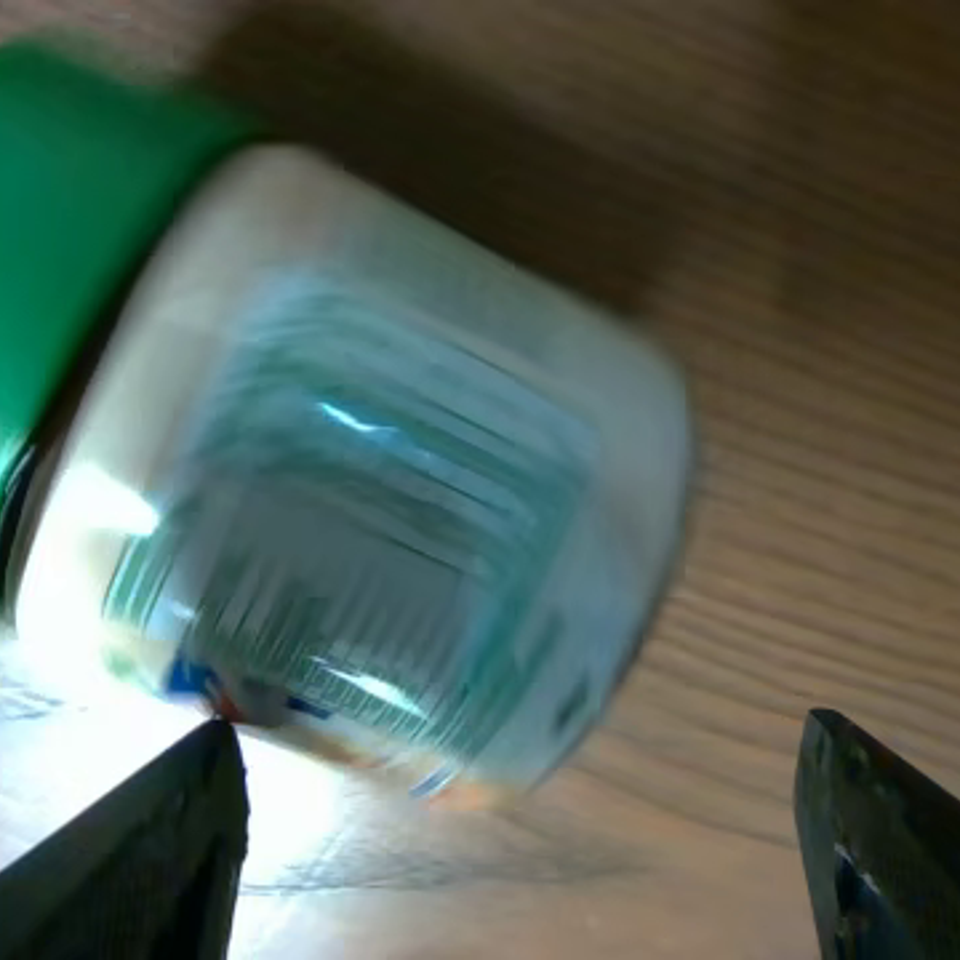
Input: Assuming the axes x right, y down, z forward, what is the location of the jar in m relative to the camera?
Output: (-0.033, -0.007, 0.088)
Input: If the gripper had to move its fingertip point to the green lid, what x, y, z displacement in m along the camera axes (x right, y down, z forward) would that be?
Output: (-0.053, -0.063, -0.004)
